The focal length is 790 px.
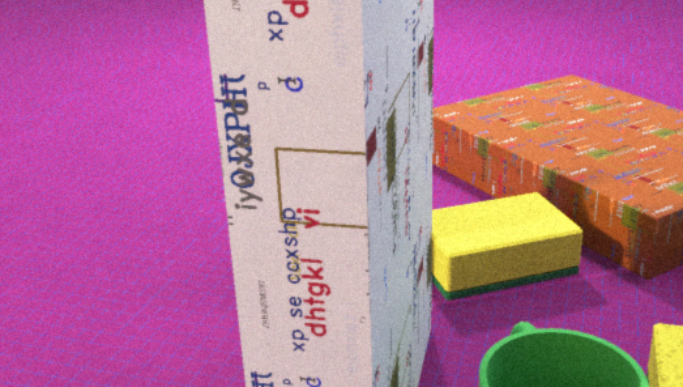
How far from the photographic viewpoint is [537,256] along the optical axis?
54.9 centimetres

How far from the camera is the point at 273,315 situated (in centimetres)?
31.1

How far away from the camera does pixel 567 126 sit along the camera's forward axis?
70.0cm

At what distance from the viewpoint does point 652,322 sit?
0.509m

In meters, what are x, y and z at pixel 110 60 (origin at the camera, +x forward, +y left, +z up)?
(1.131, 0.321, 0.185)

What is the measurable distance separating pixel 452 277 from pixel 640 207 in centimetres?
14.5

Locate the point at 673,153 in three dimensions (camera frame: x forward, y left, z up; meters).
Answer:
(0.634, -0.273, 0.033)

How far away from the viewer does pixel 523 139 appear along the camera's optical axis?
675 millimetres

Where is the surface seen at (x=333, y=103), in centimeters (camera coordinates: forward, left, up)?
(26.7, 0.3, 3.0)

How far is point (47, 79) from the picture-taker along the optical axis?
1.058m

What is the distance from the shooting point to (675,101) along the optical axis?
900 mm

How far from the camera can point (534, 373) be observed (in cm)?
38.0

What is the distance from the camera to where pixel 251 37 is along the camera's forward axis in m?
0.264
